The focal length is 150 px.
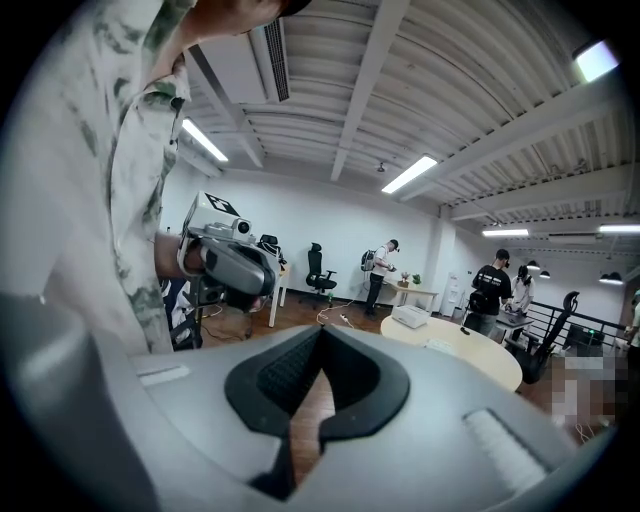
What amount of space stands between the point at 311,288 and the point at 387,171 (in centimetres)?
304.0

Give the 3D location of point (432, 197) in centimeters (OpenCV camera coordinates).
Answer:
(282.4, -138.2, 324.2)

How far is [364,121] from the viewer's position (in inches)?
65.27

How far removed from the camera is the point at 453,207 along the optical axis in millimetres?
3222

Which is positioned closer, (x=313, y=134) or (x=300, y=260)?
(x=313, y=134)

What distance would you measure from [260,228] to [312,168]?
5.904 ft

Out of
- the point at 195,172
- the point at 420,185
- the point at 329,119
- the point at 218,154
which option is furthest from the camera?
the point at 195,172

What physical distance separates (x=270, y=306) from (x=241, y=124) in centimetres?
304.0

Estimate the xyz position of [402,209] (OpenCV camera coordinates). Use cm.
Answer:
(199.0, -104.0, 341.2)

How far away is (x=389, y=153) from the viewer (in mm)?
2215

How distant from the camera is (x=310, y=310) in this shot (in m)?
2.664

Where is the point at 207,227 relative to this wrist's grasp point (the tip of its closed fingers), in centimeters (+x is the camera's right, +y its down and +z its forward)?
(-13.3, -8.2, 5.1)

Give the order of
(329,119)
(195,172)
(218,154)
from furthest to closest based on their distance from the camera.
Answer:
(195,172), (218,154), (329,119)

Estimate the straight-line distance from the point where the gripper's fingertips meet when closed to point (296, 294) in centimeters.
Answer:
340.9

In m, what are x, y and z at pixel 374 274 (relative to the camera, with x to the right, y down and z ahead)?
(1.001, 0.438, 2.777)

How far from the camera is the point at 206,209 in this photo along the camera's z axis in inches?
6.23

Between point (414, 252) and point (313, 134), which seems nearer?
point (313, 134)

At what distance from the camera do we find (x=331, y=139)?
2207 millimetres

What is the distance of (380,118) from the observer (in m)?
1.528

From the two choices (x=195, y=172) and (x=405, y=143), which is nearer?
(x=405, y=143)

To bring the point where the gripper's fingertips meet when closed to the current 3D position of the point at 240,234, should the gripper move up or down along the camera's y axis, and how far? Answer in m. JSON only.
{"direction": "up", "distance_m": 0.077}

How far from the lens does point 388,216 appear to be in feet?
11.167

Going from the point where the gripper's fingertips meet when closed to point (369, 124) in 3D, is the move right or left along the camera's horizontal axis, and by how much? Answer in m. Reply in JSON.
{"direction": "right", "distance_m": 0.669}

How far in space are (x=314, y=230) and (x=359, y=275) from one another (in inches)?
57.54

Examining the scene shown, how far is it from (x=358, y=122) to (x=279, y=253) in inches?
77.64

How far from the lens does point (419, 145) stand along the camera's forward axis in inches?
70.38

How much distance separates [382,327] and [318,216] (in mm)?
2797
